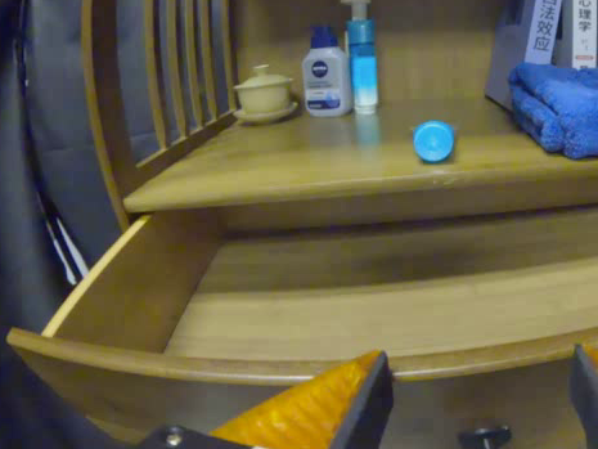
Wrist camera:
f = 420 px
Where in the image do you see the saucer, and how far from the camera (in mm)?
column 266, row 117, 543 mm
Let me know the depth of the wooden drawer at column 449, row 291. Use mm. Digits only.
337
